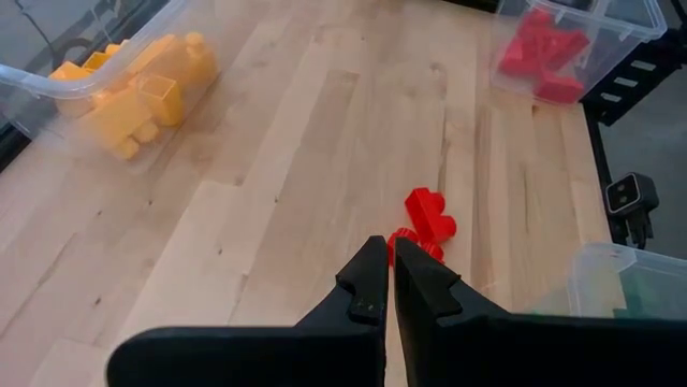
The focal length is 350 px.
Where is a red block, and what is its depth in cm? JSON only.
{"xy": [425, 203], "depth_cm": 40.0}
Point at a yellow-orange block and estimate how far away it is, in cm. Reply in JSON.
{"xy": [161, 91], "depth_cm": 40.0}
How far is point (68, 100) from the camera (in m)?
0.30
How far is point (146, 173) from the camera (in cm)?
40.9
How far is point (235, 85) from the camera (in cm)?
50.4
